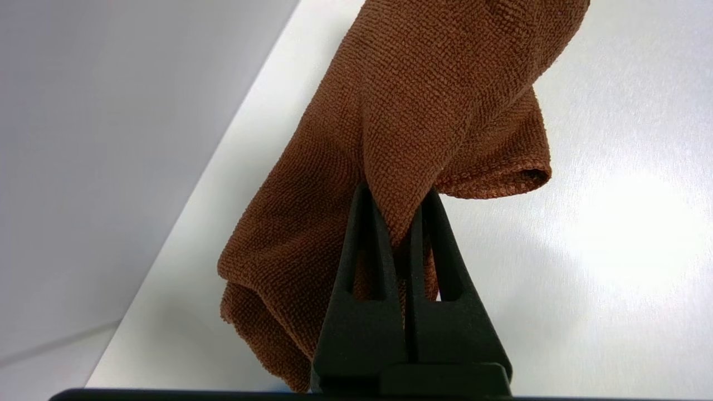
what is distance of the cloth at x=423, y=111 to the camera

around 11 centimeters

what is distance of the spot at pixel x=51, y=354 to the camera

around 24 centimeters

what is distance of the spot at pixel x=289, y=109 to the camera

around 25 centimeters

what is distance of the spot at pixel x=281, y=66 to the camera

around 25 centimeters

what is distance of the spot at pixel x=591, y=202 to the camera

around 19 centimeters

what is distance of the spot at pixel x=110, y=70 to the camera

around 16 centimeters

